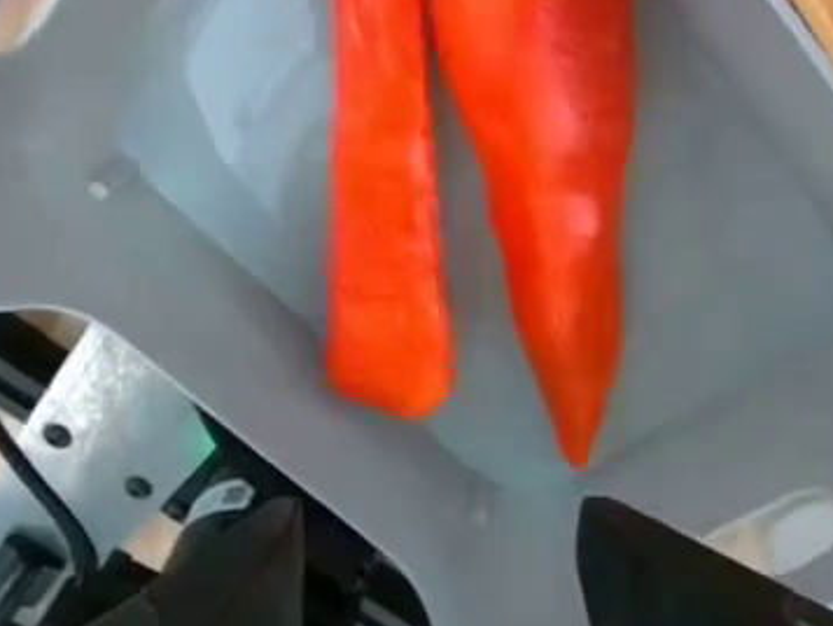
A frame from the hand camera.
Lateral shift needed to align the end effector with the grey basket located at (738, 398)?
About 3.7 in to the right.
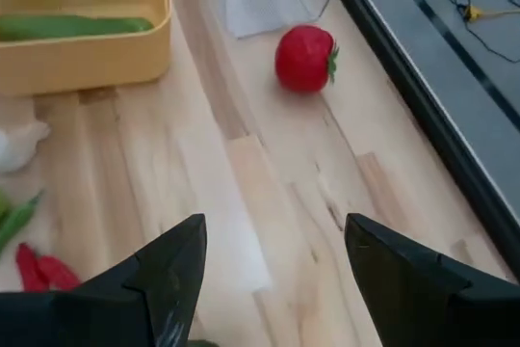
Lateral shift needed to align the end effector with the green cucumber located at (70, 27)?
About 7.8 in to the left.
